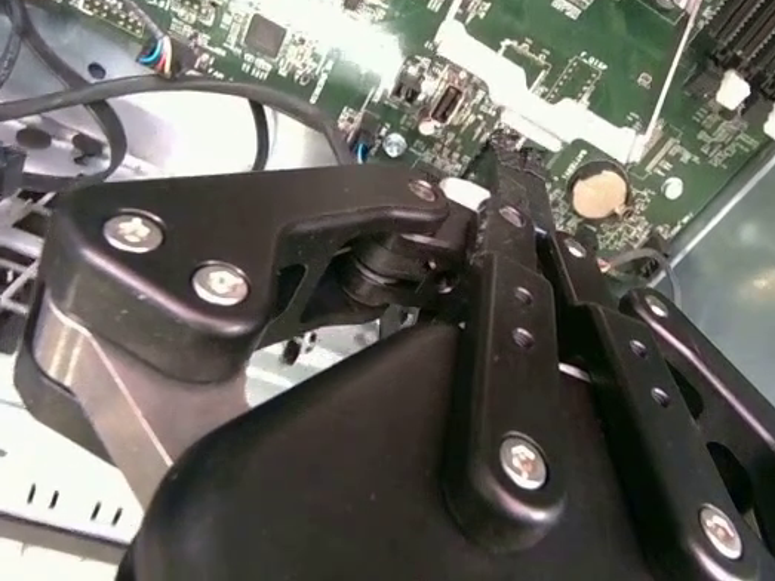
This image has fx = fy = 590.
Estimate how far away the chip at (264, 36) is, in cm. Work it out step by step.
True size ~ 1.1 cm
Edges: (247, 28), (282, 45)
Size in the image = sqrt((282 - 247)**2 + (45 - 28)**2) = 39 px
Distance = focal length * true size / size in the image = 590 * 1.1 / 39 = 16.6 cm
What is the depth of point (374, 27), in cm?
18.1
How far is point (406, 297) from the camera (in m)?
0.112
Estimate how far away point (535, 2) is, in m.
0.177
